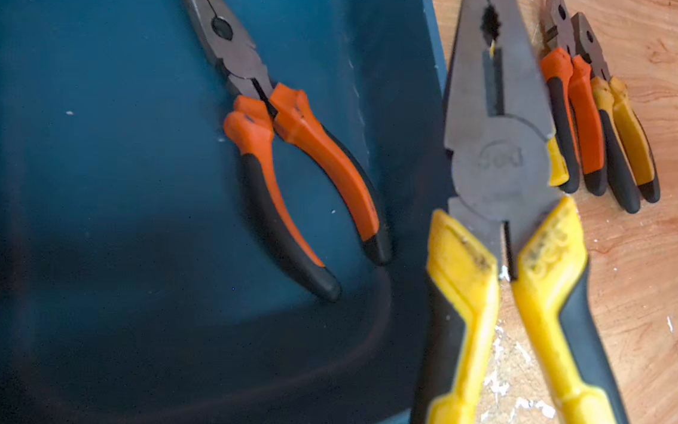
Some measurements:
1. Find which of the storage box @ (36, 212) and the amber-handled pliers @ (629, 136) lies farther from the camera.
I think the amber-handled pliers.
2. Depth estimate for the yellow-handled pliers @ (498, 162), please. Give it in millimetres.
It's about 85 mm away.
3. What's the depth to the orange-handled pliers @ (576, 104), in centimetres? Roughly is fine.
Around 29 cm.
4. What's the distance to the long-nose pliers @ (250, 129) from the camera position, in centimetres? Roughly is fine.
Around 19 cm.
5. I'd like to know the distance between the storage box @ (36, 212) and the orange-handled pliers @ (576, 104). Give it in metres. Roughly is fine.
Looks like 0.33 m.
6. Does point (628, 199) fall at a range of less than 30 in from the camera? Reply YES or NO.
YES
